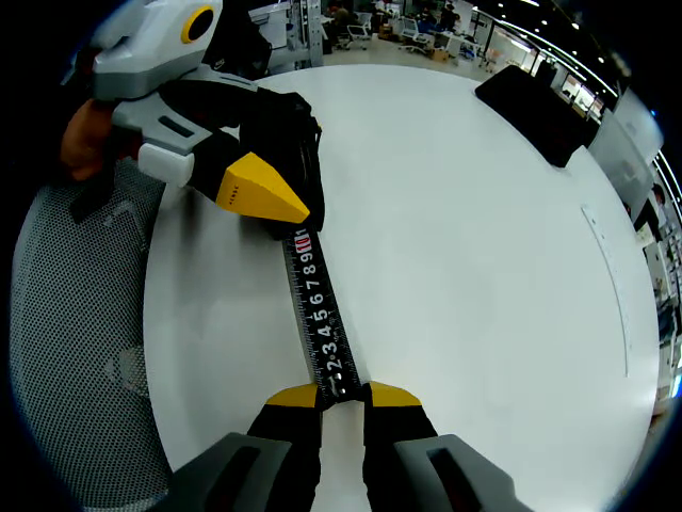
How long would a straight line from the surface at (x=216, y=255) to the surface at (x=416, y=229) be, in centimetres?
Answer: The distance is about 15.9 centimetres.
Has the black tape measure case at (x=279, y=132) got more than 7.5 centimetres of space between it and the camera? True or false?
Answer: True
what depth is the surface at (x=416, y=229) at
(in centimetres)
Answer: It's 16.7 centimetres away.
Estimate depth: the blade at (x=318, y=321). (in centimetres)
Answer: It's roughly 11.9 centimetres from the lens.
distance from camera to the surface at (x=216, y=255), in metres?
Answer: 0.160 metres, roughly.
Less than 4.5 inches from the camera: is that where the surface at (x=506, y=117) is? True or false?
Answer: False
